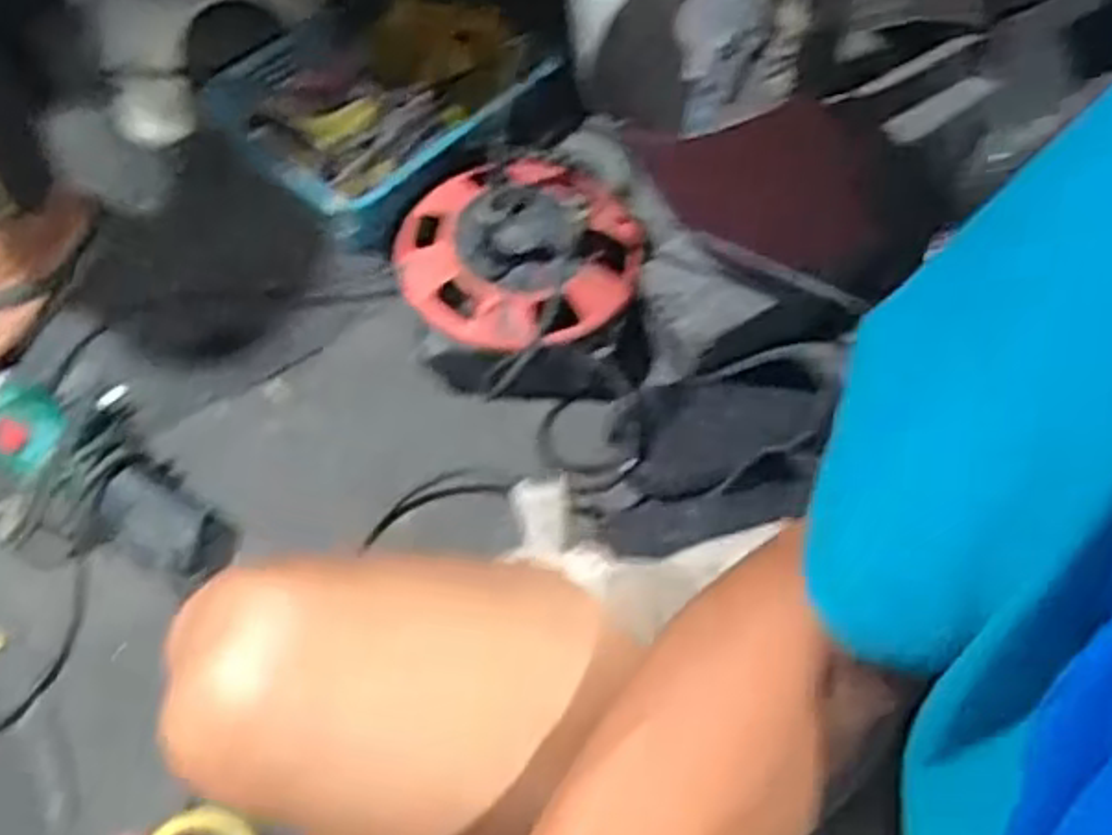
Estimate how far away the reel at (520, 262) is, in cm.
90.4
